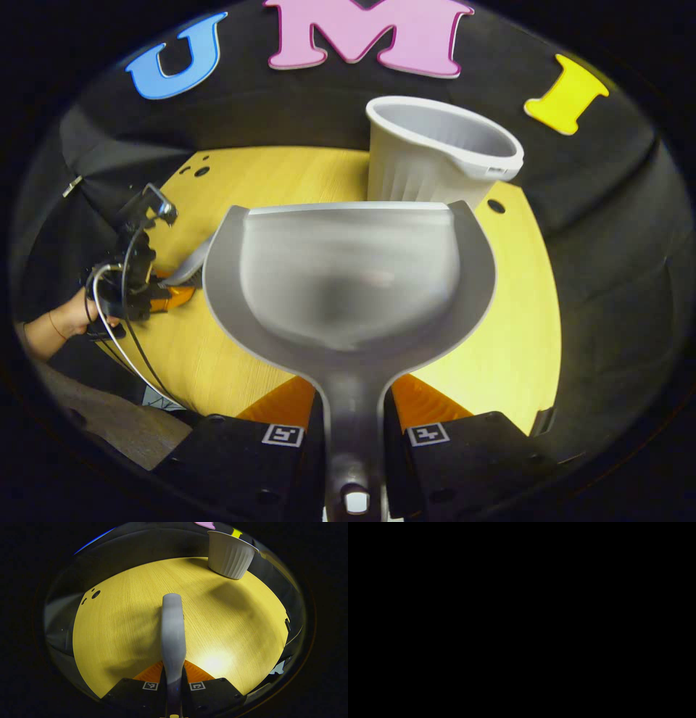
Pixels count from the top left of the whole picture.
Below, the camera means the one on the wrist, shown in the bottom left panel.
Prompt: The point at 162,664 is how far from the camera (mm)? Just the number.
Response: 117

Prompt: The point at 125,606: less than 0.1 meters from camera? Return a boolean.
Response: False

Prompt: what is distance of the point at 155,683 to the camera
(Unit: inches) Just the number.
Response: 2.6

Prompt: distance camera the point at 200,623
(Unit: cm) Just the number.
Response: 17.3

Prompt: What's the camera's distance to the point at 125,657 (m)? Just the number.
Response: 0.144

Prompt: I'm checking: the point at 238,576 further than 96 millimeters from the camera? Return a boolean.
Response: True

